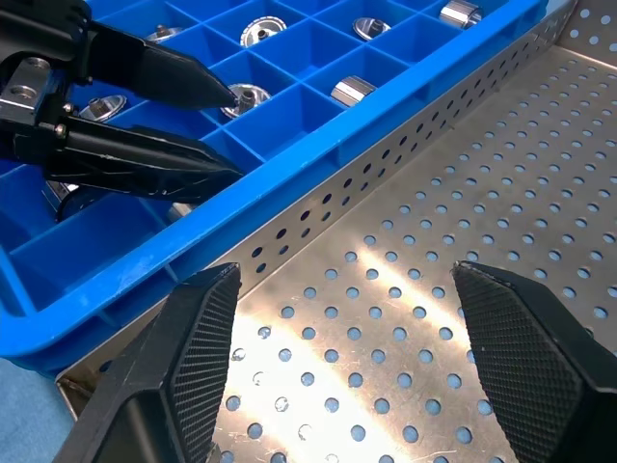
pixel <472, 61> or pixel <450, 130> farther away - pixel <450, 130>
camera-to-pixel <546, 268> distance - 0.209 m
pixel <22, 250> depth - 0.160 m
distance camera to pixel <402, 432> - 0.165 m
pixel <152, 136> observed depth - 0.149 m
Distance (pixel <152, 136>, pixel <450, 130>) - 0.208 m
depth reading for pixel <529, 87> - 0.297 m
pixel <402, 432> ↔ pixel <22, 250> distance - 0.181 m
